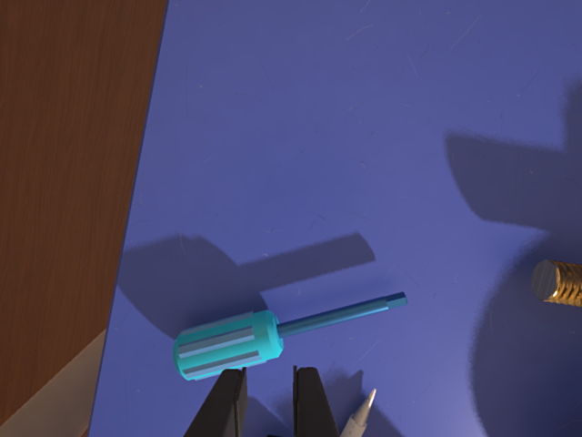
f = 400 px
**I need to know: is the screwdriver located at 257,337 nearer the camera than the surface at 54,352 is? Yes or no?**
Yes

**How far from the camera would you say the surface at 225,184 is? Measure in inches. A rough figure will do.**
8 inches or so.

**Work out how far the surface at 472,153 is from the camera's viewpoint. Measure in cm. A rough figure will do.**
About 20 centimeters.

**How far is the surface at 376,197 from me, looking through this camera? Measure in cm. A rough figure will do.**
The depth is 21 centimeters.

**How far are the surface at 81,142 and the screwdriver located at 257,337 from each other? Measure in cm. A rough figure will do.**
It's about 91 centimeters.

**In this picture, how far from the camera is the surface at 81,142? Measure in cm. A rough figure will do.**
Around 93 centimeters.

